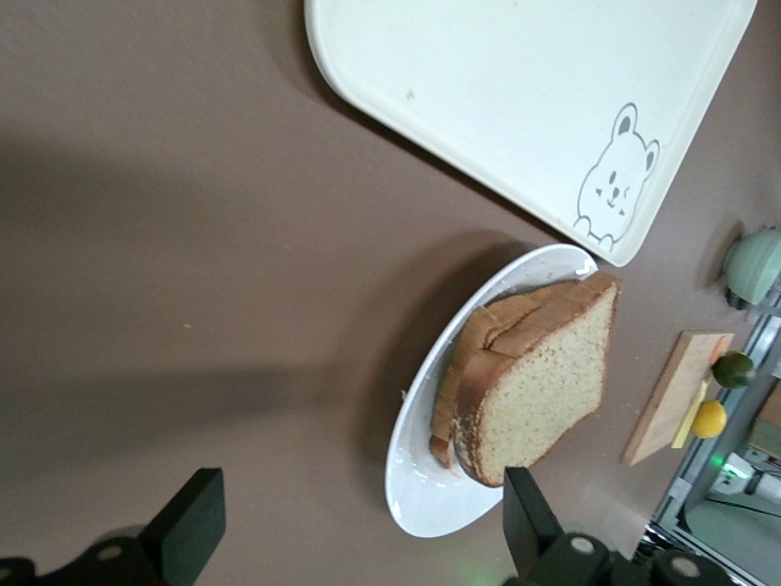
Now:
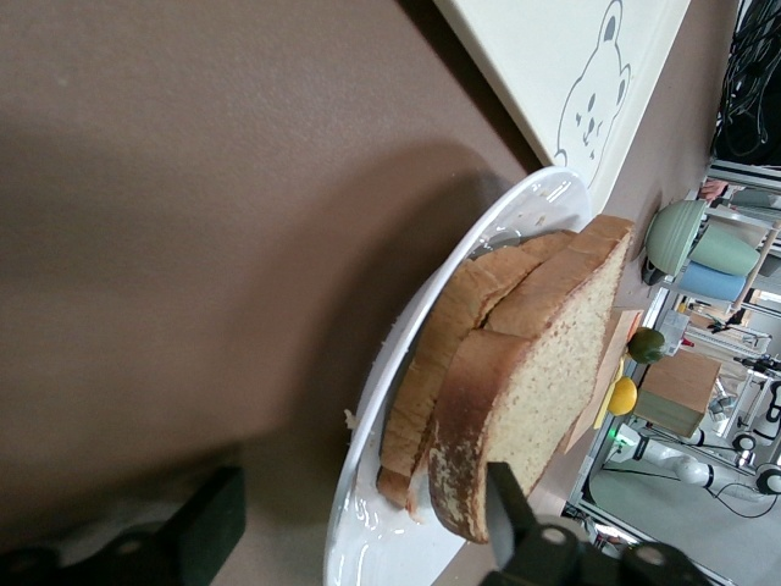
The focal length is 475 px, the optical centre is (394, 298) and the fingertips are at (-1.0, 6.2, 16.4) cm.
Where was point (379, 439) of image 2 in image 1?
[430, 415]
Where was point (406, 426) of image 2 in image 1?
[446, 407]
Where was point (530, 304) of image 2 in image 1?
[520, 336]
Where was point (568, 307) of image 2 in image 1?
[549, 338]
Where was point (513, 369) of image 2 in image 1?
[500, 374]
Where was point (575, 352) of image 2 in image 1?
[568, 368]
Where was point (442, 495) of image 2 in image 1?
[459, 448]
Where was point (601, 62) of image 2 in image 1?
[618, 149]
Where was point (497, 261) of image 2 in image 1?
[504, 307]
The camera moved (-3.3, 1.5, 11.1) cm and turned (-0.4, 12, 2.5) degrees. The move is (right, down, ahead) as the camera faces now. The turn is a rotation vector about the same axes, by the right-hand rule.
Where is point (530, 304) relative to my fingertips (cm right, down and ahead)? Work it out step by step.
Match in image 1: (520, 336)
Lens distortion: small
Without the rotation = (520, 336) rotated by (0.4, -12, -2.5) degrees = (419, 328)
Parallax in x = 419 − 530 = -111 px
Pixels from centre = 419 − 394 = 25 px
Depth = (focal length × move right − pixels from centre × move ahead) / parallax = (475 × (-3.3) − 25 × 11.1) / (-111) = (-1567.5 − 277.5) / (-111) = -1845 / (-111) = 16.6 cm
Right of the camera = (x − centre x) × depth / focal length = (530 − 394) × 16.6 / 475 = 4.8 cm
Down from the camera = (y − centre y) × depth / focal length = (304 − 298) × 16.6 / 475 = 0.2 cm
Offset = (right, down, depth) − fingertips = (4.8, 0.2, 16.6) − (-1.0, 6.2, 16.4) = (5.8, -6.0, 0.2) cm
Is that point where the fingertips would close? no
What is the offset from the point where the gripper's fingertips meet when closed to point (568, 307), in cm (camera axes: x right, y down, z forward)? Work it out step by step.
Match in image 1: (549, 338)
Lens distortion: small
Without the rotation = (549, 338) rotated by (0.4, -12, -2.5) degrees = (446, 329)
Parallax in x = 446 − 568 = -122 px
Pixels from centre = 446 − 394 = 52 px
Depth = (focal length × move right − pixels from centre × move ahead) / parallax = (475 × (-3.3) − 52 × 11.1) / (-122) = (-1567.5 − 577.2) / (-122) = -2144.7 / (-122) = 17.6 cm
Right of the camera = (x − centre x) × depth / focal length = (568 − 394) × 17.6 / 475 = 6.4 cm
Down from the camera = (y − centre y) × depth / focal length = (307 − 298) × 17.6 / 475 = 0.3 cm
Offset = (right, down, depth) − fingertips = (6.4, 0.3, 17.6) − (-1.0, 6.2, 16.4) = (7.4, -5.9, 1.2) cm
Is that point where the fingertips would close? no
